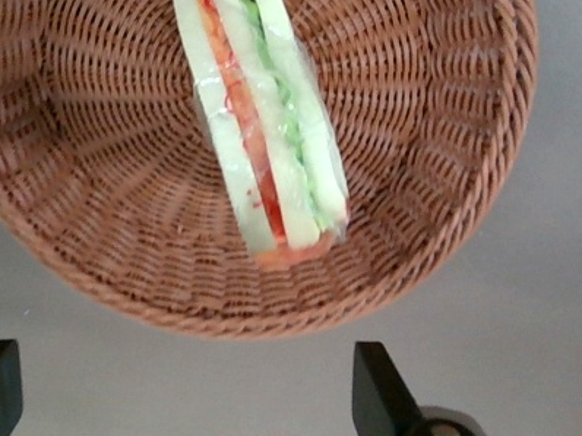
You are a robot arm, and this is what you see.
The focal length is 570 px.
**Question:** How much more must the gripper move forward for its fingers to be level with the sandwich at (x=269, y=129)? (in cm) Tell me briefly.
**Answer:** About 8.4 centimetres, forward only.

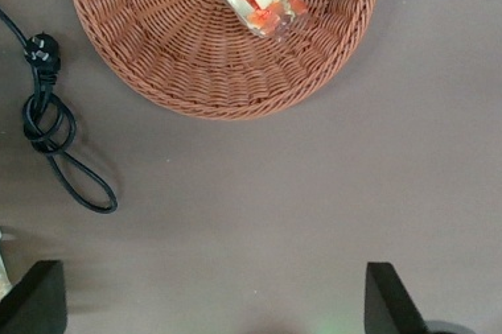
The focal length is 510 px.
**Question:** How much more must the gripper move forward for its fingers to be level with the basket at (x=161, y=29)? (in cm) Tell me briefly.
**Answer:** About 39.4 centimetres, forward only.

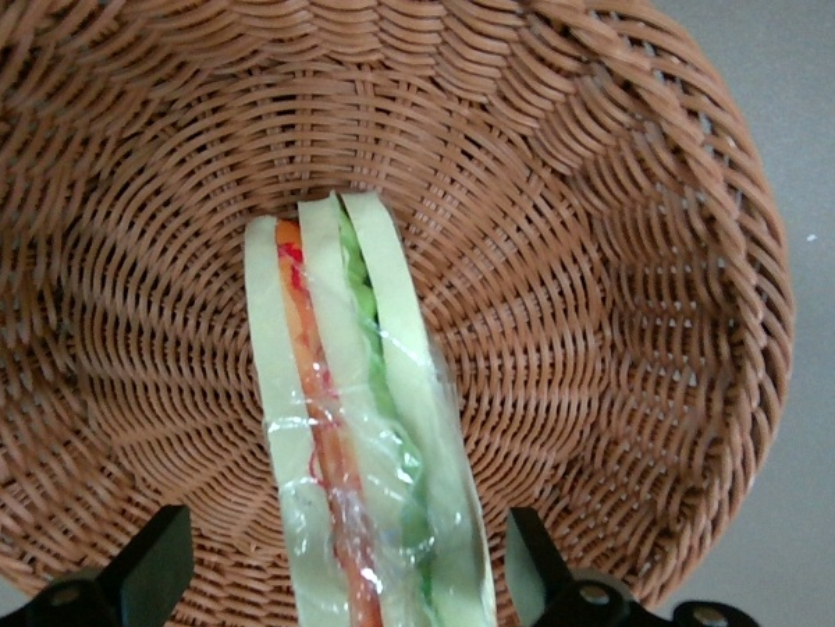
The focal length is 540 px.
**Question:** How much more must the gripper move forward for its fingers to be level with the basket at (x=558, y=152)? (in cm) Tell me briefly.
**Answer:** About 2.8 centimetres, forward only.

